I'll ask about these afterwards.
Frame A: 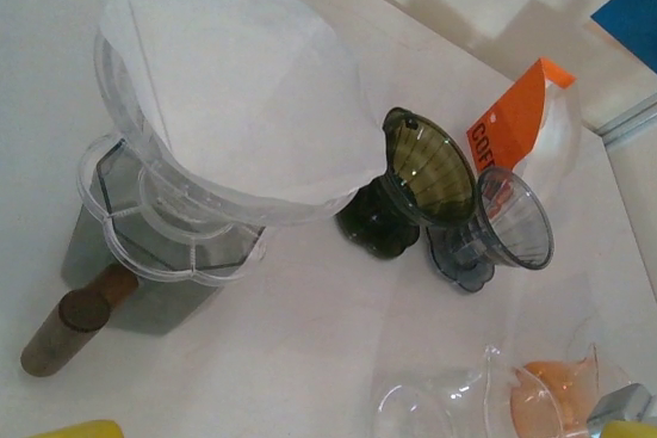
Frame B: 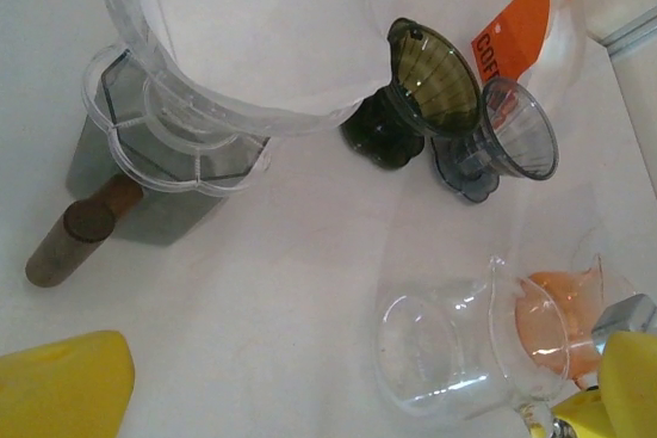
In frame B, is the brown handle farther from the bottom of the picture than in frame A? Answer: Yes
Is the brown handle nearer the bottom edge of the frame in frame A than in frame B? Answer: Yes
